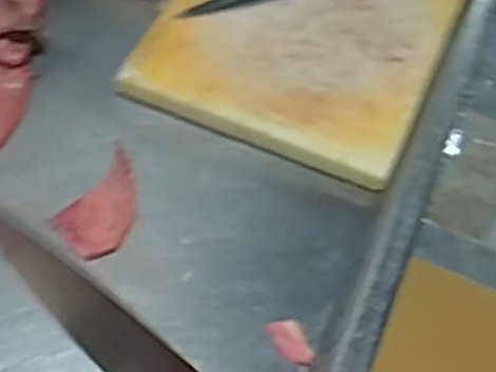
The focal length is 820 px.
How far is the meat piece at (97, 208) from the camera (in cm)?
79.7
